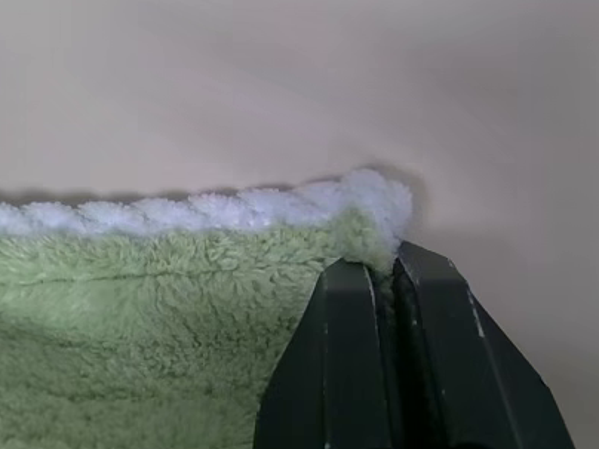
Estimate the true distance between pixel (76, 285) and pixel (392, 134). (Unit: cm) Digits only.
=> 6.0
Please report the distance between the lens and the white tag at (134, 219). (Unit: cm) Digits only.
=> Not in the image
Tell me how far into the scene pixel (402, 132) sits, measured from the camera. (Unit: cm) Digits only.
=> 10.4
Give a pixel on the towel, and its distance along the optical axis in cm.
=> (76, 366), 9.4 cm
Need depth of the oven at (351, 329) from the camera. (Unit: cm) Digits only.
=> Not in view
